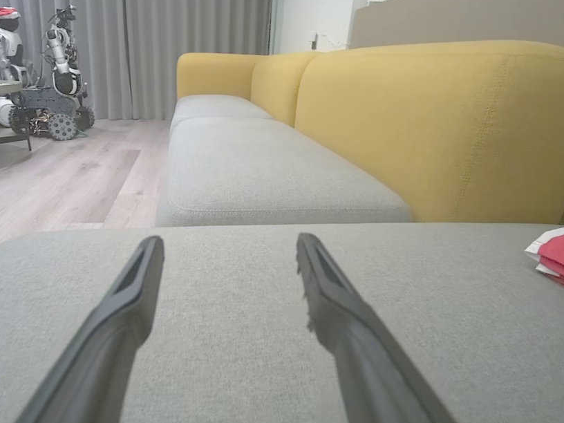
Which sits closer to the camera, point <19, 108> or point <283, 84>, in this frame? point <283, 84>
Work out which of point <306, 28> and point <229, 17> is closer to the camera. point <306, 28>
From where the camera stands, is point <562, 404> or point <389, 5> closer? point <562, 404>
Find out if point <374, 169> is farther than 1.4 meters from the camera no
